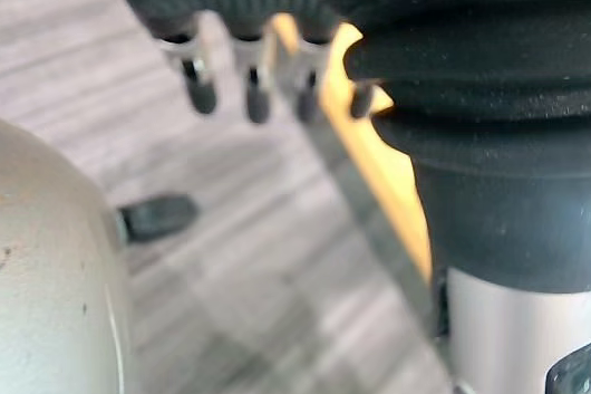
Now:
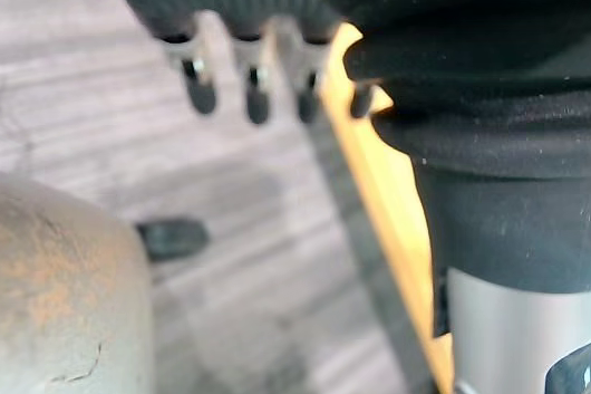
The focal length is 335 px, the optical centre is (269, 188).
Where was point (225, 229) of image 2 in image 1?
[214, 198]
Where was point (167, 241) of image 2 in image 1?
[154, 219]
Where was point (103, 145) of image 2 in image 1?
[71, 134]
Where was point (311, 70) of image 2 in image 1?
on the gripper
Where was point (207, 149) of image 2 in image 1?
[180, 120]
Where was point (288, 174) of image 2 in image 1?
[267, 133]
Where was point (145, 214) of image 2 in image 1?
[129, 196]
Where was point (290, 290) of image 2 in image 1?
[288, 247]
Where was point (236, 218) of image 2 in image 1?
[223, 185]
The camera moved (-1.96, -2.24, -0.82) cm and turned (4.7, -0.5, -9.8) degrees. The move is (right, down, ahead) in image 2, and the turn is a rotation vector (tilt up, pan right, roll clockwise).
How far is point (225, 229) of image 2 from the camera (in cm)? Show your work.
Same point in image 1: (214, 198)
Lens distortion: small
Without the rotation = (214, 198) rotated by (-4.7, 0.5, 9.8) degrees = (213, 216)
Disparity in y = 216 - 229 = -13 px
Pixels from centre = 216 - 188 = 28 px
Depth = (focal length * move down - pixels from centre * move ahead) / disparity = (335 * (-2.24) - 28 * (-0.82)) / (-13) = (-750.4 - (-22.96)) / (-13) = -727.44 / (-13) = 56.0 cm
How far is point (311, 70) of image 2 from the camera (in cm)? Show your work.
Same point in image 1: it moves with the camera, so can't triangulate
Estimated depth: about 14.8 cm
